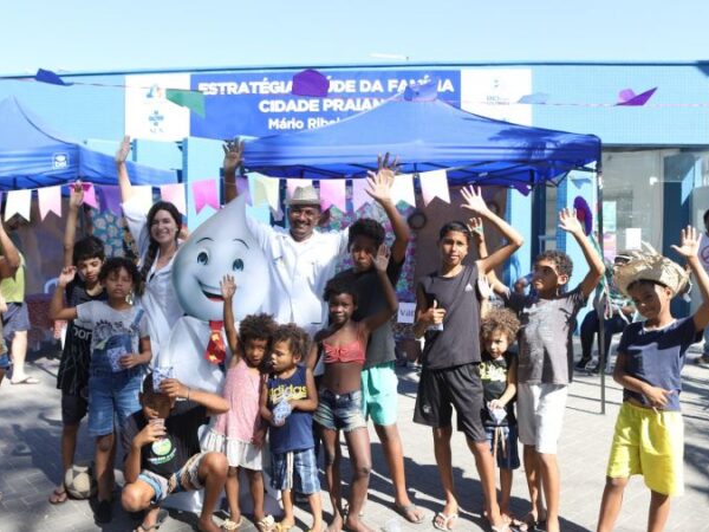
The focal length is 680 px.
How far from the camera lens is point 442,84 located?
10944 millimetres

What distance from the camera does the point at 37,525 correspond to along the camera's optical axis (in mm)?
3514

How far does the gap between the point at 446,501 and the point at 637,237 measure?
831 cm

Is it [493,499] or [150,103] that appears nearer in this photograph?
[493,499]

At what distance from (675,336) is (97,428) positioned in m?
2.88

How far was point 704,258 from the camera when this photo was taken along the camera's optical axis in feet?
25.5

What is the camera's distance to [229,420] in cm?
338

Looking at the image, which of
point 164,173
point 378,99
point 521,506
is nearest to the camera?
point 521,506

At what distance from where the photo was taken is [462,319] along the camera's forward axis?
360 cm

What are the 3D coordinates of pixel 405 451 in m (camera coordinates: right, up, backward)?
(0.37, -1.34, -4.96)

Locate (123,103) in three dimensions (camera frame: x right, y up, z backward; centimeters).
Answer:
(-393, 276, -1140)

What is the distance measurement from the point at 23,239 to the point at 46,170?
2.84 m

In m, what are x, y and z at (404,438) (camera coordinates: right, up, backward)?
(0.38, -1.33, -5.28)

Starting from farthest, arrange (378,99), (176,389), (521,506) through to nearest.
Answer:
(378,99) → (521,506) → (176,389)

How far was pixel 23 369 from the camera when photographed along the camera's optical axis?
284 inches

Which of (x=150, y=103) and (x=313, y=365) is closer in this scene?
(x=313, y=365)

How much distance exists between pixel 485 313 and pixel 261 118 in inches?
328

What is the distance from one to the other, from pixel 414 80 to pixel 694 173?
15.0 ft

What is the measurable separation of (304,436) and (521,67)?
887cm

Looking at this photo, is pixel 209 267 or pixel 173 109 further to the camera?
pixel 173 109

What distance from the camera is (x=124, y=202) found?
405cm

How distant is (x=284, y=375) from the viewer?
3.39 m

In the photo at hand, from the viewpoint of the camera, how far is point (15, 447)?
4.85 metres
